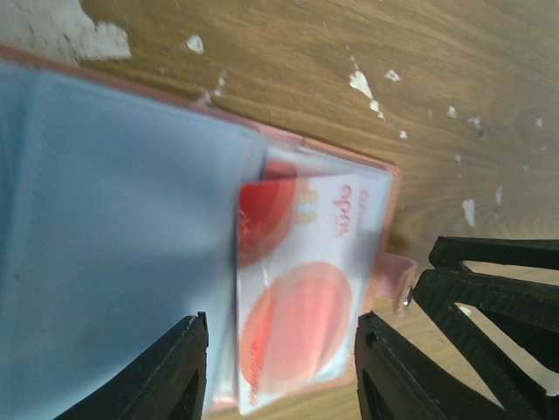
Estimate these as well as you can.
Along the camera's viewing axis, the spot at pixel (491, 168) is 206 millimeters out.
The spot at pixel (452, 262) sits 168 millimeters from the camera.
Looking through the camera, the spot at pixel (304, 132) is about 126 millimeters away.
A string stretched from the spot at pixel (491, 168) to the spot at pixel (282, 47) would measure 160 millimeters.
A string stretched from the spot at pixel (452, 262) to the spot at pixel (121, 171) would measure 152 millimeters.
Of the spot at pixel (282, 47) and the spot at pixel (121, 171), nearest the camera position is the spot at pixel (121, 171).
